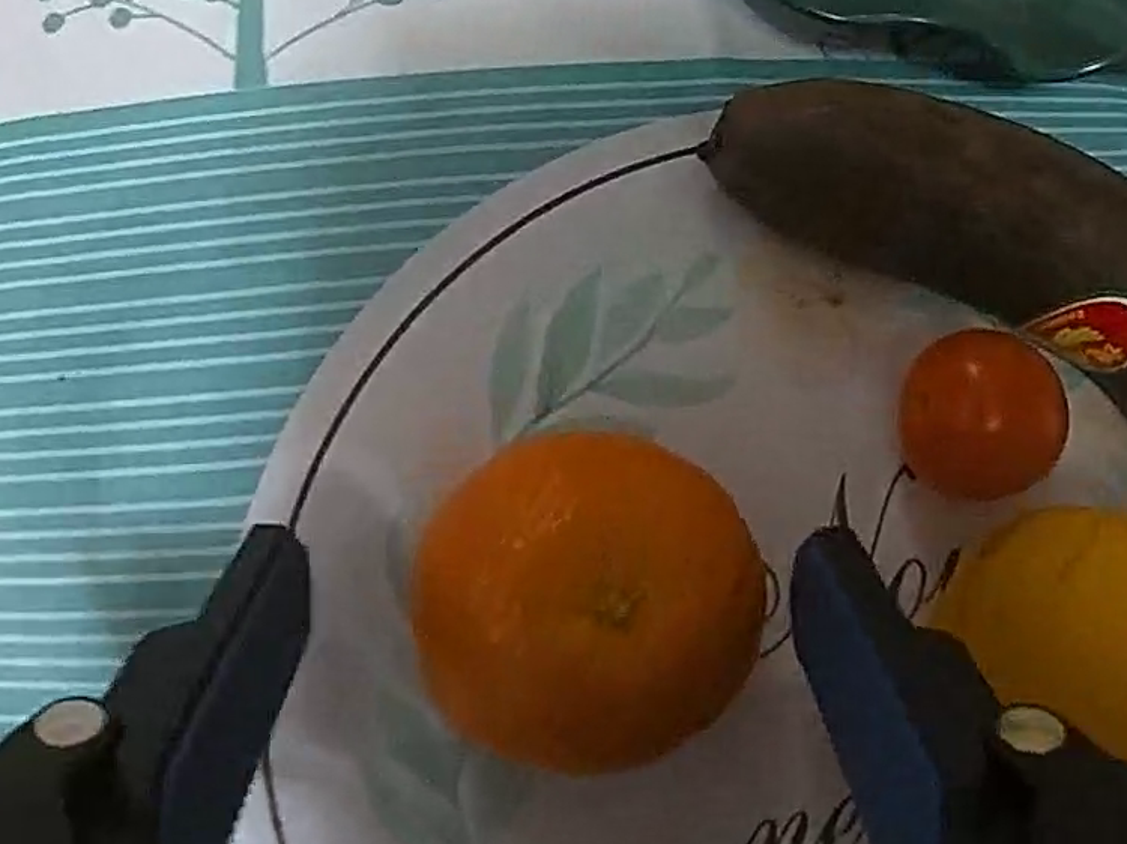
Find the true width of the orange seen at (586, 596). Answer in cm.
The orange seen at (586, 596) has a width of 4.5 centimetres.
I'd like to know the distance between the orange seen at (586, 596) and the white plate seen at (395, 346). Answer in cm.
The straight-line distance between the orange seen at (586, 596) and the white plate seen at (395, 346) is 5.8 centimetres.
